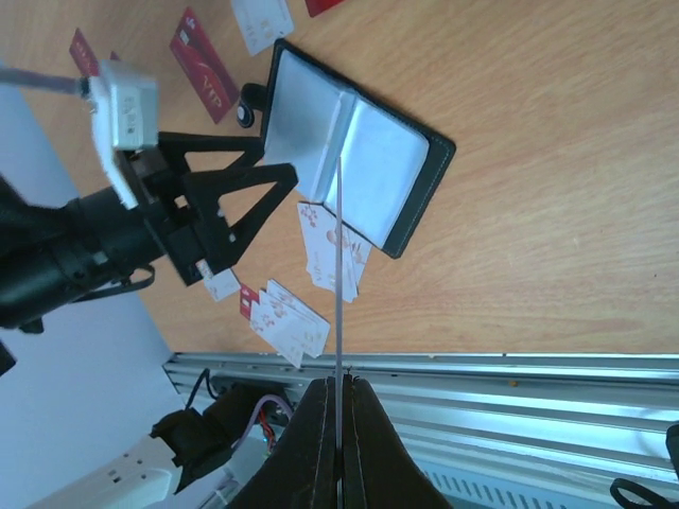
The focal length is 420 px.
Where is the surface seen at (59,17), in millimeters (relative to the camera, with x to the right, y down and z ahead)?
(-332, -281, 496)

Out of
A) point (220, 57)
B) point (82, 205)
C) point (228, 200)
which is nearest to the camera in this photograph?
point (82, 205)

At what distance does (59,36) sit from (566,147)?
23.37 inches

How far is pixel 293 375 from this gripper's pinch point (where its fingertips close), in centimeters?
44.3

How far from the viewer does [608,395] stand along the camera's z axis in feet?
0.875

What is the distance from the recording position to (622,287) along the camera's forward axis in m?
0.232

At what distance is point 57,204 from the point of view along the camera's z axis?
760 mm

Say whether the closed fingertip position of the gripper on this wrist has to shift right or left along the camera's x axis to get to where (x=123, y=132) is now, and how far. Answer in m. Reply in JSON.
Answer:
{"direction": "left", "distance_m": 0.117}

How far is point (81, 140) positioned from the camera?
0.616 metres

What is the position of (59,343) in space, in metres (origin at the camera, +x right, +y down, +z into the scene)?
(-0.487, 0.161, 0.727)

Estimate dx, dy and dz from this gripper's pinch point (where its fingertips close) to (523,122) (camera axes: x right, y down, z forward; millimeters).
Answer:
(101, -104, 131)

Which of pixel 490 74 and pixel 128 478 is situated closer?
pixel 490 74

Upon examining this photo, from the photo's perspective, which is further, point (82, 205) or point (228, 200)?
point (228, 200)

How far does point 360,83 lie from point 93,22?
0.360m

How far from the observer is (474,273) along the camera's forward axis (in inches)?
11.36

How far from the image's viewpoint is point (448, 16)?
22.6 centimetres

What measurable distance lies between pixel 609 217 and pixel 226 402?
1.699 feet

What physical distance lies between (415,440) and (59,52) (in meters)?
0.635

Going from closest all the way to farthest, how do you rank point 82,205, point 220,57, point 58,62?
point 82,205 → point 220,57 → point 58,62

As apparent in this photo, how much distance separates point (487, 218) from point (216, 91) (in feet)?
0.862

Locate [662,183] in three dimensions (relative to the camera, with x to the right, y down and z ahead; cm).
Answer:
(15.8, -3.3, 20.0)

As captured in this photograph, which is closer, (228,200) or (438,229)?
(438,229)

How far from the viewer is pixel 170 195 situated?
263mm

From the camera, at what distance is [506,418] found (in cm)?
32.6

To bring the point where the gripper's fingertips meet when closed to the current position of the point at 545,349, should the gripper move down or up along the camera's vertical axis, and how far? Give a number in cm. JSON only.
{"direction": "down", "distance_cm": 3.2}

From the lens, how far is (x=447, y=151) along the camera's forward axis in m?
0.254

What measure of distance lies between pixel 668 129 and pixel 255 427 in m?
0.636
